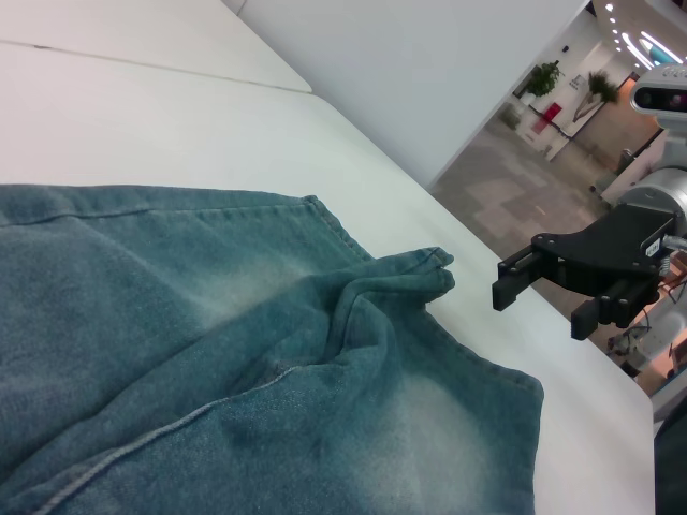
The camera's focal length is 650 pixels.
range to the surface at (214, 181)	19.5 inches.
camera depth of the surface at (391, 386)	15.1 inches.
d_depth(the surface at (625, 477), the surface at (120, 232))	7.0 inches.
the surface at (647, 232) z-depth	17.9 inches.
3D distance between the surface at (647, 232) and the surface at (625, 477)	8.7 inches.
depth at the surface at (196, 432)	10.5 inches.
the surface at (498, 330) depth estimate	24.8 inches.
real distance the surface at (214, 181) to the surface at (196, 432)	10.4 inches.
